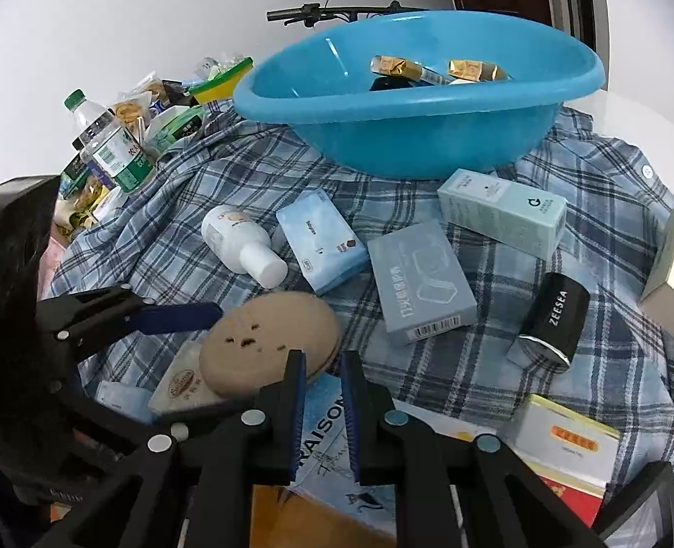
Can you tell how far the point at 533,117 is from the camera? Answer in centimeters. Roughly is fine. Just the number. 14
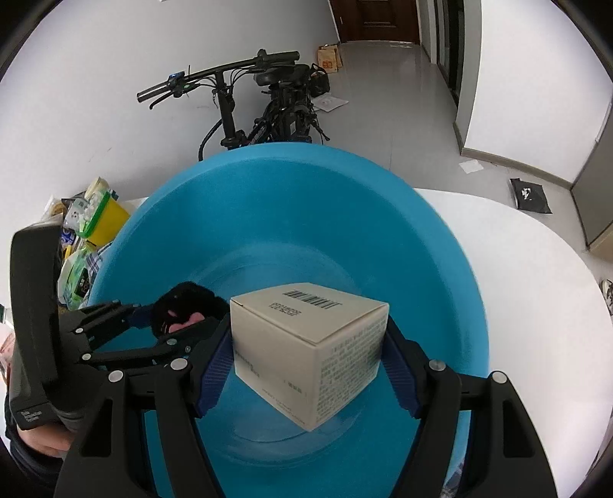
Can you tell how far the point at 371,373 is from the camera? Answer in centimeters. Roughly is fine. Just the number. 10
